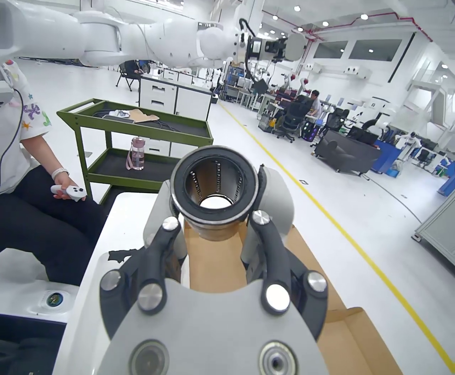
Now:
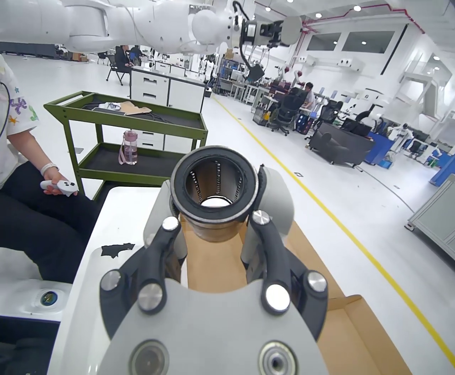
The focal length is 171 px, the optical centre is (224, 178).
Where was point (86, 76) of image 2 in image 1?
[97, 81]
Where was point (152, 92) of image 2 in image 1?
[160, 100]
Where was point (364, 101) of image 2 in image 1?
[371, 110]
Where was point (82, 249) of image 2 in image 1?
[89, 252]
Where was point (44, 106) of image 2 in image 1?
[57, 113]
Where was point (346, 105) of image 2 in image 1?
[353, 112]
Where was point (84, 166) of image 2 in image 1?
[92, 170]
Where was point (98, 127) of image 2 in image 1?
[108, 134]
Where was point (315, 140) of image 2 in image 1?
[321, 148]
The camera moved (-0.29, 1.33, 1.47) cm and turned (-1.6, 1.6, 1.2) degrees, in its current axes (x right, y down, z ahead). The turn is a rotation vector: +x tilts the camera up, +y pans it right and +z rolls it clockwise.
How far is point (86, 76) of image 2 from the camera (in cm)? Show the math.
In image 1: (97, 81)
Lens distortion: too large to triangulate
Depth ≈ 346.1 cm
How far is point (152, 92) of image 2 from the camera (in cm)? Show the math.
In image 1: (160, 100)
Lens distortion: small
Without the rotation = (160, 100) rotated by (1.6, -1.6, -1.2) degrees = (152, 95)
Parallax in y = 95 − 92 = 3 px, too small to triangulate
Depth ≈ 151.6 cm
